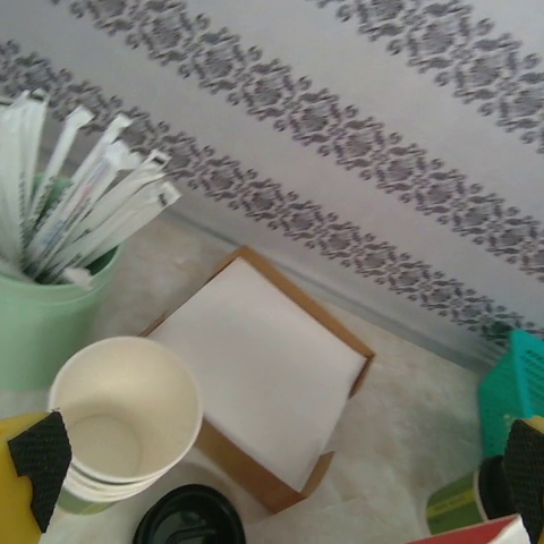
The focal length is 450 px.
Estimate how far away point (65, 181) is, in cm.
33.9
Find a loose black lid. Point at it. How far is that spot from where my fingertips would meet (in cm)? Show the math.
Where the fingertips would meet: at (287, 438), depth ≈ 9.4 cm
Loose black lid: at (189, 521), depth ≈ 36.4 cm
Forward = object depth − fingertip depth = 36.4 − 9.4 = 27.0 cm
Right of the fingertips ≈ -7.8 cm
Down from the fingertips ≈ 16.8 cm
Total distance = √(forward² + right² + down²) = √(27.0² + (-7.8)² + 16.8²) = 32.7 cm
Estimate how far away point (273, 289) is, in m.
0.55
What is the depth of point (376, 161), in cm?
52.8
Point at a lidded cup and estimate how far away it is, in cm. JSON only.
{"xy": [459, 500], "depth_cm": 44.3}
